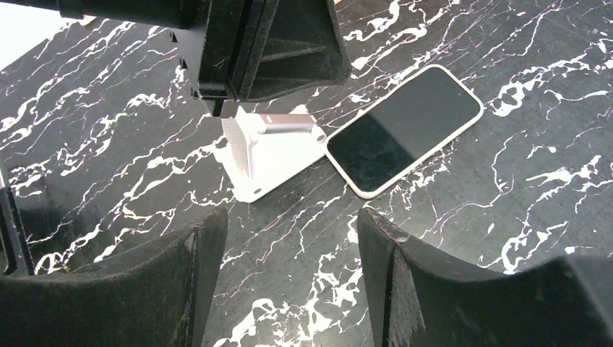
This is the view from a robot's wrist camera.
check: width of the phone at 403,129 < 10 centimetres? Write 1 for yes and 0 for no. 1
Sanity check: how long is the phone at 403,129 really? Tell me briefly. About 16.0 centimetres, I think.
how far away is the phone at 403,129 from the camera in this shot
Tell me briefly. Estimated at 31.4 centimetres.
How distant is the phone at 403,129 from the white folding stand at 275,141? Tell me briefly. Close to 13.3 centimetres.
